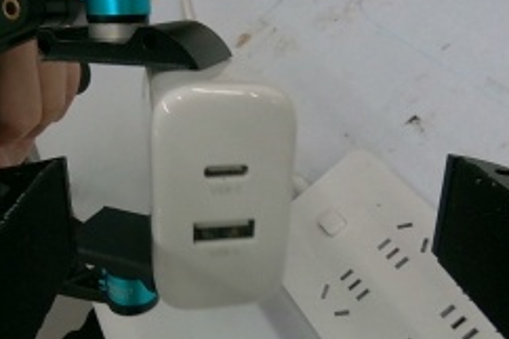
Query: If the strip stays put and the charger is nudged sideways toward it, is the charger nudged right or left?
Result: right
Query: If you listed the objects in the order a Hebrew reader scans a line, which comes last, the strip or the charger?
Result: the charger
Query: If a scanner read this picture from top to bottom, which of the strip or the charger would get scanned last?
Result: the strip
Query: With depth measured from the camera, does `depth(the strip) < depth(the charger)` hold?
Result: no
